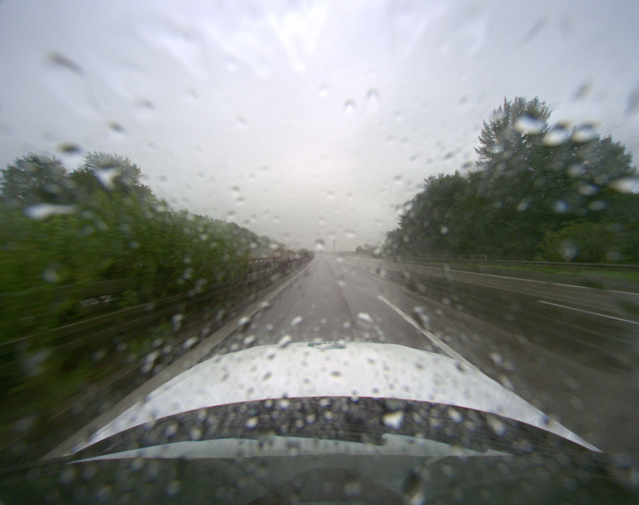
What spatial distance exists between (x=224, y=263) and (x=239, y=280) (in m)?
2.01

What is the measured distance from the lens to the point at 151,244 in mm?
4046

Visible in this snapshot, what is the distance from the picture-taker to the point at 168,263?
4.55m

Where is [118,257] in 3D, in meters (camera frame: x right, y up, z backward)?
(-3.15, -0.10, -3.66)

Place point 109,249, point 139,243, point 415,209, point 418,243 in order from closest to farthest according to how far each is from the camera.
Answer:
point 109,249 → point 139,243 → point 415,209 → point 418,243

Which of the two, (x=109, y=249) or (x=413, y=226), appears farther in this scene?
(x=413, y=226)

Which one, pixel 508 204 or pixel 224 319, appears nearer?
pixel 224 319

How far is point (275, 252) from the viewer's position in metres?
22.1

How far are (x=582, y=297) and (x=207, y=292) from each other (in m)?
11.3

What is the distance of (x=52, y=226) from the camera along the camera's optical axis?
4.33 metres

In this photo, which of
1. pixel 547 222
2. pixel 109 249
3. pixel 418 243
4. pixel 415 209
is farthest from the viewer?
pixel 418 243

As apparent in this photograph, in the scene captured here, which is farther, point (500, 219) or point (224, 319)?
point (500, 219)

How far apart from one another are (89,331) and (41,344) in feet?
1.30

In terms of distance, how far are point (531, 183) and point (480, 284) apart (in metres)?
21.8

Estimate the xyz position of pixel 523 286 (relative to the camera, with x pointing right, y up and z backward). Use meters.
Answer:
(8.39, -1.46, -10.03)

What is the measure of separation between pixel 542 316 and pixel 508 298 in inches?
87.1

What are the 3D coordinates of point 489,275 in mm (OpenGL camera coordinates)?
(9939, -1466, -14329)

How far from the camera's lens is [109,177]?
10.6 ft

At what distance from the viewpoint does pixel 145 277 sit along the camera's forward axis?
392 cm

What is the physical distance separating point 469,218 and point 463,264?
6408mm

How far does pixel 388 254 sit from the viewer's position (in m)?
53.1

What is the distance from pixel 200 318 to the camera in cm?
517

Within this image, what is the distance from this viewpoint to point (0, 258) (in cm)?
268
